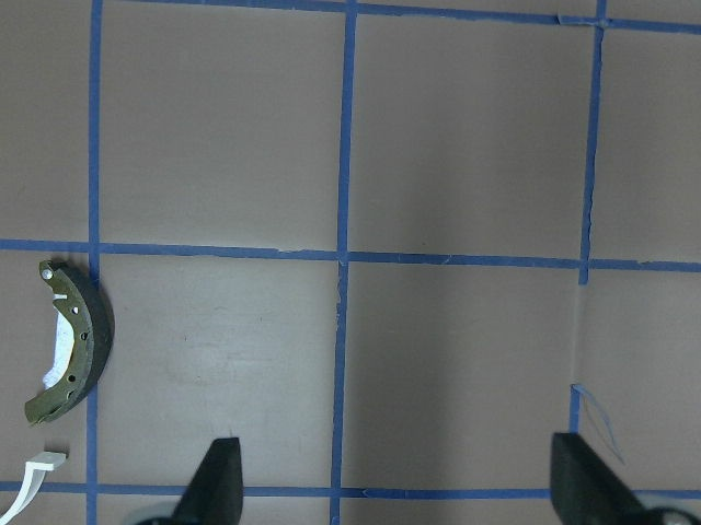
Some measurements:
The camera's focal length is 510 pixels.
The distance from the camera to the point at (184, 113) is 49.4 centimeters.
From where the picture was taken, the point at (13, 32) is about 49.1 centimeters away.
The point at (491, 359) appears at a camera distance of 49.9 centimeters.
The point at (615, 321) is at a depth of 49.2 centimeters.
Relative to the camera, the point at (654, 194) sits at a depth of 48.3 centimeters.
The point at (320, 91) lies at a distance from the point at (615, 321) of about 36.1 centimeters.
